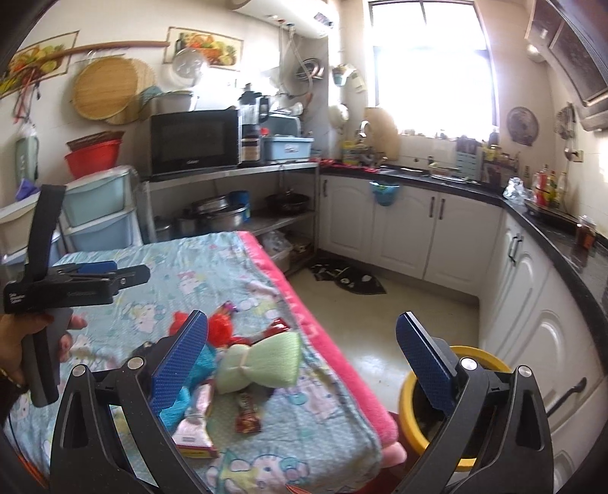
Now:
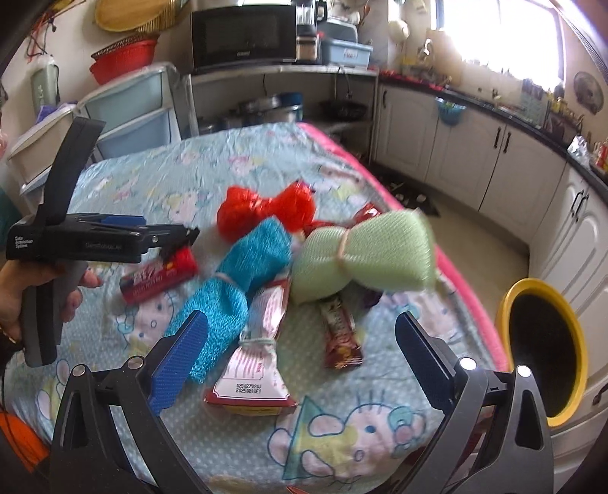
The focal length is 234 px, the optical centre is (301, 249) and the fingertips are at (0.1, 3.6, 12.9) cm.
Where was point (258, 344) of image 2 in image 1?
[195, 417]
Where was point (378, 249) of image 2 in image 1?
[263, 362]
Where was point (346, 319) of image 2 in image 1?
[251, 404]
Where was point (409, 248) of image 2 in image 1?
[282, 360]
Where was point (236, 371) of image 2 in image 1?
[182, 430]
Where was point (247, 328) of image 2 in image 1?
[190, 408]
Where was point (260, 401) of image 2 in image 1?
[195, 446]
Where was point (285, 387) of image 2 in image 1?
[209, 440]
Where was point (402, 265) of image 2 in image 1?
[277, 373]
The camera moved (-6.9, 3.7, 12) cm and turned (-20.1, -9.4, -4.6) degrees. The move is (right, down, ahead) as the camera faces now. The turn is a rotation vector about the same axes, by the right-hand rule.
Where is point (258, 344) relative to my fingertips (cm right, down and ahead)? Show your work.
In image 1: (195, 417)
Lens distortion: too large to triangulate
Depth by eye ≈ 15.6 cm
Right of the camera ≈ -3.1 cm
Down from the camera ≈ 6.8 cm
Offset = (right, down, depth) - fingertips = (-3.1, 6.8, 15.6) - (0.1, 3.6, 12.9) = (-3.2, 3.2, 2.7) cm
Between the fingers? no
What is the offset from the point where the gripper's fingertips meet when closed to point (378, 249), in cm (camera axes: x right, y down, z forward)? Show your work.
In image 1: (263, 362)
Lens distortion: too large to triangulate
Depth by eye ≈ 17.4 cm
Right of the camera ≈ 5.9 cm
Down from the camera ≈ 0.0 cm
Offset = (right, down, depth) - fingertips = (5.9, 0.0, 17.4) - (0.1, 3.6, 12.9) = (5.8, -3.6, 4.5) cm
Between the fingers? no
